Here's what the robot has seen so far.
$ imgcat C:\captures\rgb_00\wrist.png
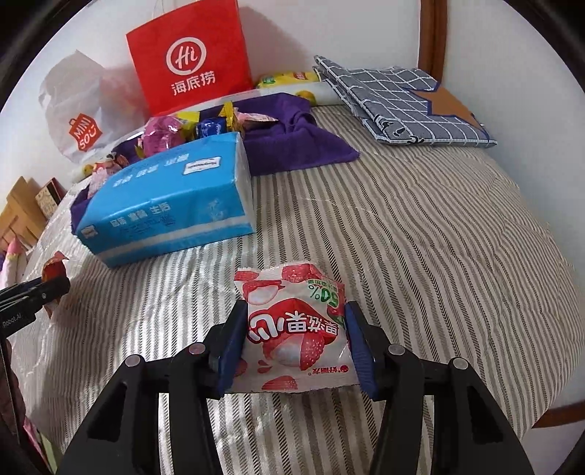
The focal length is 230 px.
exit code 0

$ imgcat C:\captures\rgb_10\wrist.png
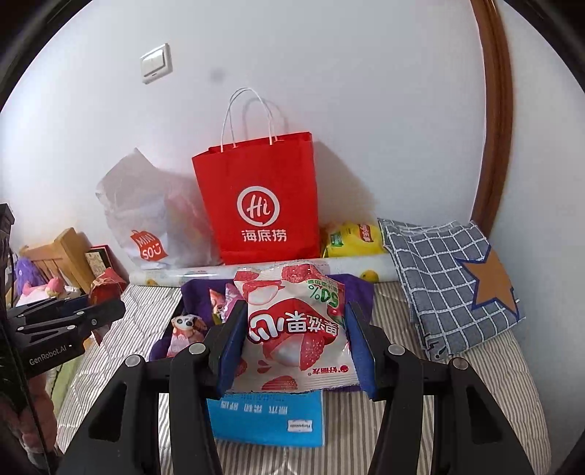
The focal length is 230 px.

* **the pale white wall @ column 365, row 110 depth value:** 38.6 cm
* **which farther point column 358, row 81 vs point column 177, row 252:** Point column 177, row 252
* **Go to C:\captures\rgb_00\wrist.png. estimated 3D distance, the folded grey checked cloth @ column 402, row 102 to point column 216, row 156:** 33.0 cm
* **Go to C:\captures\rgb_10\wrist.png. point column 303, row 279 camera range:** 11.5 cm
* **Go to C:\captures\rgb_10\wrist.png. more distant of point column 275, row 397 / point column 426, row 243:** Point column 426, row 243
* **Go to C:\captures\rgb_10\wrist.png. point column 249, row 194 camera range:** 40.4 cm
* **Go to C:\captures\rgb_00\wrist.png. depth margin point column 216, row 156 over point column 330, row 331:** 4.4 cm
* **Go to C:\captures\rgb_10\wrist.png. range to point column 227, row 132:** 42.5 cm
